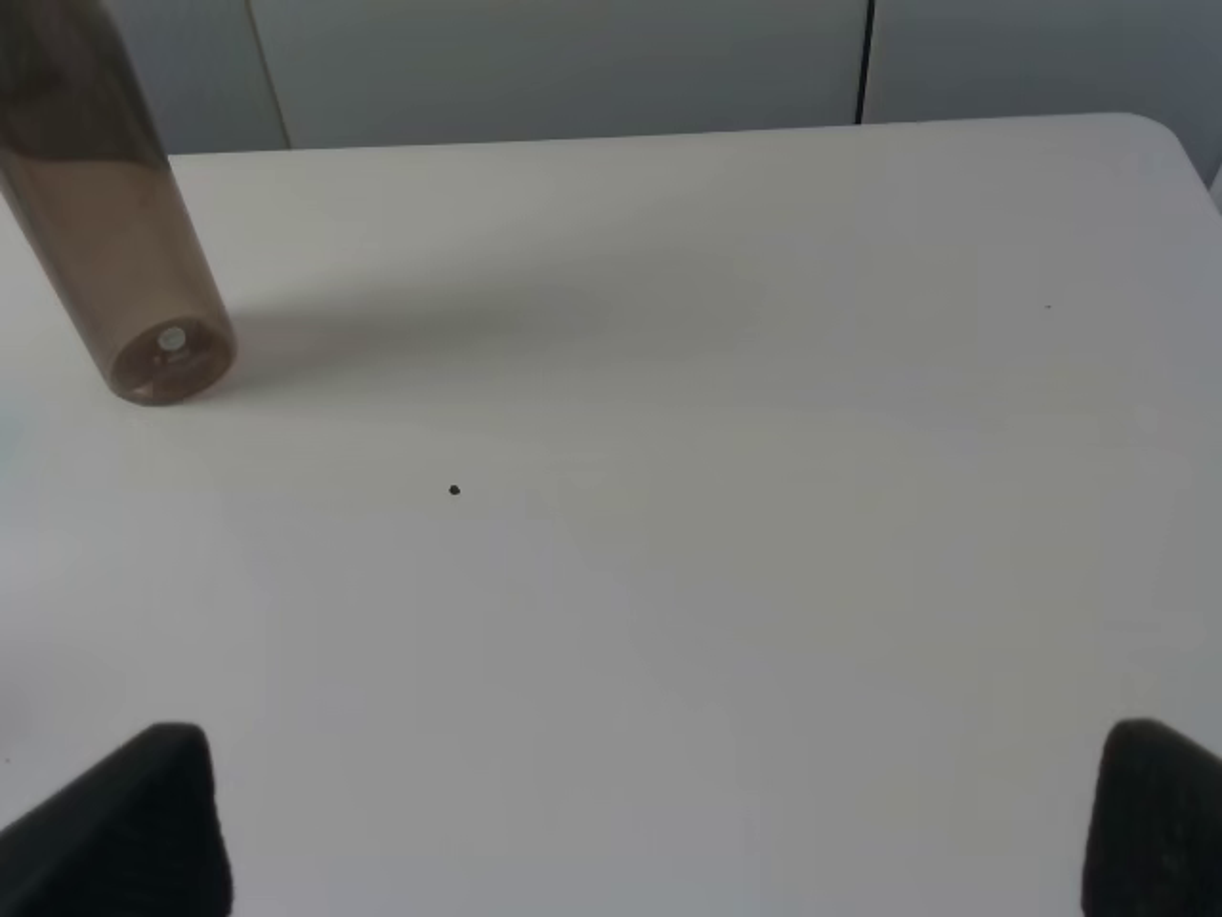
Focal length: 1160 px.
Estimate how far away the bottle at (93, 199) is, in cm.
44.5
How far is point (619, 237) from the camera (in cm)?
61.3
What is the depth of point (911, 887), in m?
0.366
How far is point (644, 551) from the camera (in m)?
0.464
